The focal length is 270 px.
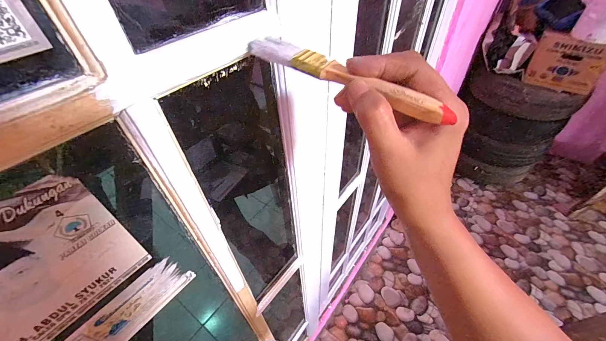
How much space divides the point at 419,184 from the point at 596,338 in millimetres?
1688

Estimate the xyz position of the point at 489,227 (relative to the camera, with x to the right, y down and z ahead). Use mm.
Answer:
(1164, 357, 1659)

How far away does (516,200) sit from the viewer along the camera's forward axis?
1814 millimetres

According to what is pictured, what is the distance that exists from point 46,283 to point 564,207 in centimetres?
250.8

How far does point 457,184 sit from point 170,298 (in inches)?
75.98

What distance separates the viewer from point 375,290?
1419 millimetres

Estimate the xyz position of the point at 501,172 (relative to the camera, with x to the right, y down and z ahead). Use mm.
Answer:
(1502, 13, 2011)

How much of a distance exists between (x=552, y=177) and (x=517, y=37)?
1.01 metres

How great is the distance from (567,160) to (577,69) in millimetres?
750

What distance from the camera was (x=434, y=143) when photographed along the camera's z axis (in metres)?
0.18

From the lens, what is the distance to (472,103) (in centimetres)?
175.5

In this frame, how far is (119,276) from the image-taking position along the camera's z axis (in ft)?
0.78

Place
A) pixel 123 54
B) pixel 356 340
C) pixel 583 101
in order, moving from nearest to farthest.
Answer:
pixel 123 54, pixel 356 340, pixel 583 101

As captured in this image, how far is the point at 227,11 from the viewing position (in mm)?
215

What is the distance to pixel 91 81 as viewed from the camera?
0.514ft

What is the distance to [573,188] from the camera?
180.7cm

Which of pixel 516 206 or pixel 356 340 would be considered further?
pixel 516 206

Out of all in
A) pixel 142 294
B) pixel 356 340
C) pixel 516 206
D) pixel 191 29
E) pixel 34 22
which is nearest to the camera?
pixel 34 22

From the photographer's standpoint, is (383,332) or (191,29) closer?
(191,29)

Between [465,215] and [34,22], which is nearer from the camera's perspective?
[34,22]

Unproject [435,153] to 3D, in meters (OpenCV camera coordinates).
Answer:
(0.092, -0.012, 0.186)

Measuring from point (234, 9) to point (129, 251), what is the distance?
227 mm

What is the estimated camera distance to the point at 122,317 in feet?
0.86
